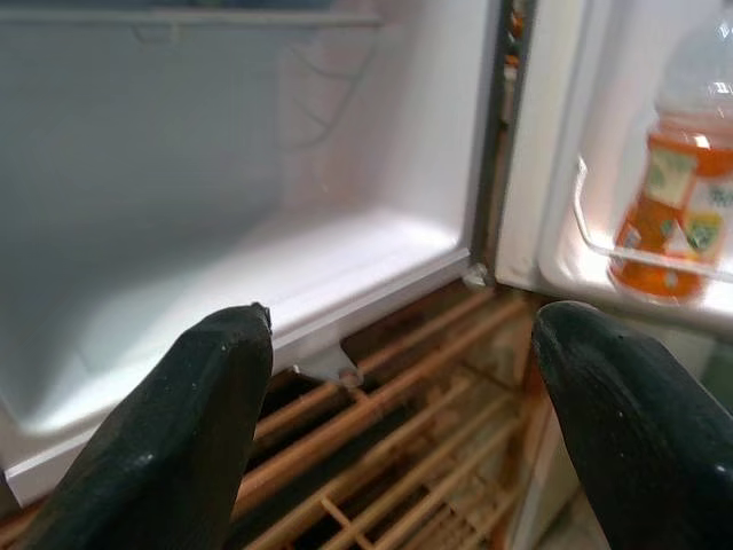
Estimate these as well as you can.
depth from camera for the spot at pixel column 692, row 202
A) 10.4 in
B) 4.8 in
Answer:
A) 10.4 in
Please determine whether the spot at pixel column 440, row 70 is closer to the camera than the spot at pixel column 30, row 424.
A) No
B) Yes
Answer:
A) No
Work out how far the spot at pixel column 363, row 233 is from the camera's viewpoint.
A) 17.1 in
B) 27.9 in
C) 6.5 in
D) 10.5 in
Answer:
A) 17.1 in
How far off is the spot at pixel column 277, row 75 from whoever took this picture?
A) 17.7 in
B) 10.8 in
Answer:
A) 17.7 in
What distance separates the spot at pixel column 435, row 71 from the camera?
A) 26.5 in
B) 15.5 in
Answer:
B) 15.5 in
